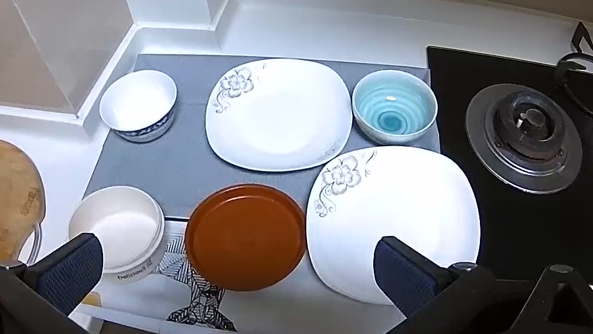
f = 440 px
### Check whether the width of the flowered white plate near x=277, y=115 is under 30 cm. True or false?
true

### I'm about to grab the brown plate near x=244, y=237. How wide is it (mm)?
151 mm

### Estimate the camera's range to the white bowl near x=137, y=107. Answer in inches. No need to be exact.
26 in

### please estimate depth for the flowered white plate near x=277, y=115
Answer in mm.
650 mm

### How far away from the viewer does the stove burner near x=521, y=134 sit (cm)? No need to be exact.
54 cm

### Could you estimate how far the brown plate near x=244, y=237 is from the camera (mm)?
543 mm

